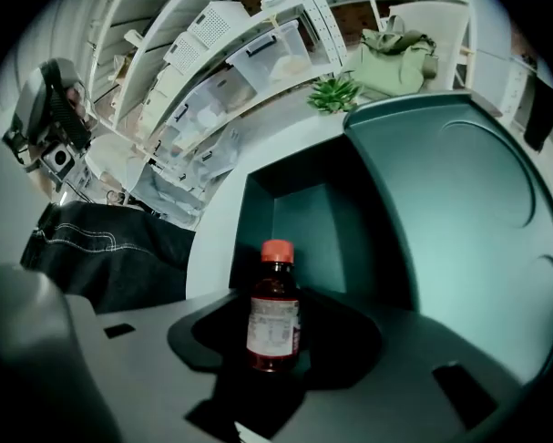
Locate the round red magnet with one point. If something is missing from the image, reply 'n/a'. n/a
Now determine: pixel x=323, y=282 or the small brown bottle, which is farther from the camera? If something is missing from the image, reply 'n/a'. pixel x=323, y=282
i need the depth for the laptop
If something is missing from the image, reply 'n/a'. n/a
